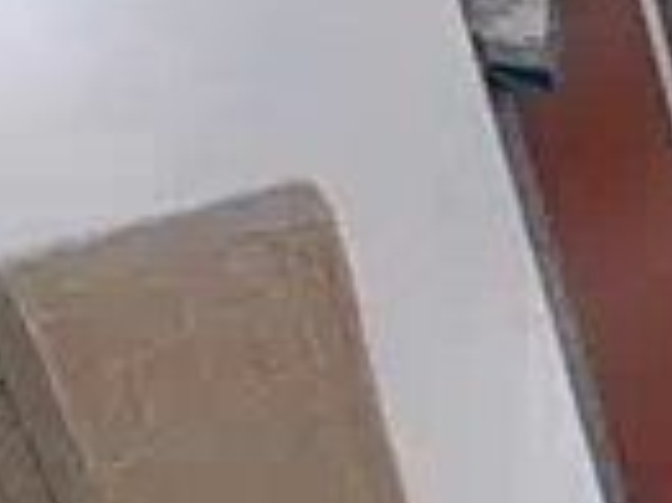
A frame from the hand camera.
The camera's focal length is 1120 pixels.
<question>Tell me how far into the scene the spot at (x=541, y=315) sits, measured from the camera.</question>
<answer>23.2 in</answer>
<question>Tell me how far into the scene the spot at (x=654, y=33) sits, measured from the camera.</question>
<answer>118.2 in</answer>
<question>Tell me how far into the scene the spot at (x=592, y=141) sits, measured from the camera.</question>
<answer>100.9 in</answer>
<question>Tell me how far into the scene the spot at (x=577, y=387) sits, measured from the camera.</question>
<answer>89.7 in</answer>
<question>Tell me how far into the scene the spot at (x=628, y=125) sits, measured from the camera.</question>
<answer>107.9 in</answer>
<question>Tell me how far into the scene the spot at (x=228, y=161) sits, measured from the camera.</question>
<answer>17.3 in</answer>
